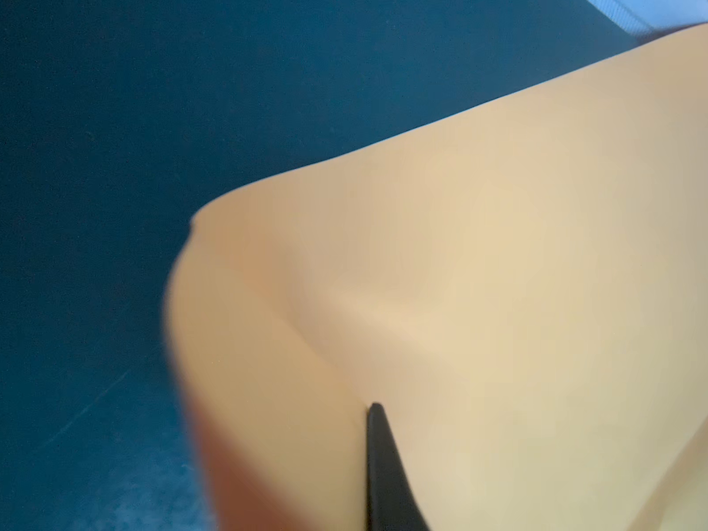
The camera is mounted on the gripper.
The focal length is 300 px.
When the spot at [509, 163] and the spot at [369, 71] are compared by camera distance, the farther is the spot at [509, 163].
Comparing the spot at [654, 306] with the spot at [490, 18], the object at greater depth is the spot at [654, 306].
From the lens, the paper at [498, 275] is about 16 cm away.
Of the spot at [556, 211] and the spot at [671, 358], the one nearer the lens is the spot at [556, 211].
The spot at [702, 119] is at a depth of 24 cm.
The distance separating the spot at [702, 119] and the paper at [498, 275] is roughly 27 cm.
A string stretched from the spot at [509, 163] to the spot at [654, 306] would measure 16 cm.
